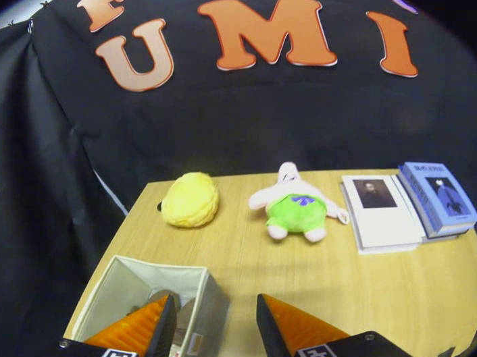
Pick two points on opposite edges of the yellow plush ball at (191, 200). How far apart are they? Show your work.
True size ≈ 14.9 cm
Opposite edges: (168, 189), (216, 213)
Apparent size = √((216 - 168)² + (213 - 189)²) = 54 px
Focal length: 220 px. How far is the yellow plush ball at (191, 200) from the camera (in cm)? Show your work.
Distance = focal length × true size / apparent size = 220 × 14.9 / 54 = 60.7 cm
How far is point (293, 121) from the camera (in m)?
0.634
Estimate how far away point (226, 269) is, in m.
0.488
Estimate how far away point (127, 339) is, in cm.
8.4
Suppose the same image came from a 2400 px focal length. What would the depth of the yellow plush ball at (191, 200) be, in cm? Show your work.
Distance = focal length × true size / apparent size = 2400 × 14.9 / 54 = 662.2 cm
